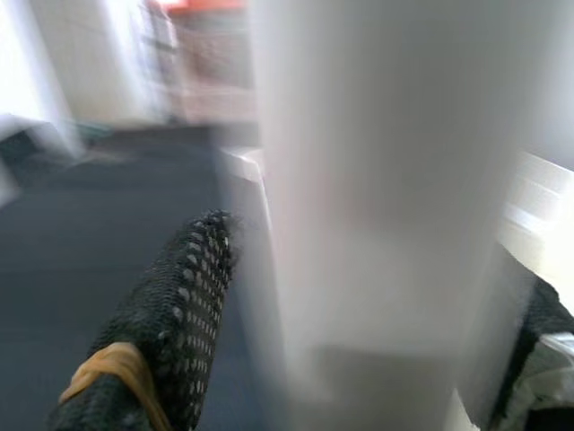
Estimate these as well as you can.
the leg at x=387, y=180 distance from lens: 5.1 cm
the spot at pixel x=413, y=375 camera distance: 6.0 cm
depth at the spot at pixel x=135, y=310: 6.0 cm
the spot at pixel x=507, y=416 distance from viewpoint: 6.1 cm
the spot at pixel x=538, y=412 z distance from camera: 6.2 cm
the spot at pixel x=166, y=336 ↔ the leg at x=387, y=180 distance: 4.1 cm
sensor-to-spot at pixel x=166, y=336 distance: 5.7 cm
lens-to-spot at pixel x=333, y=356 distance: 6.2 cm
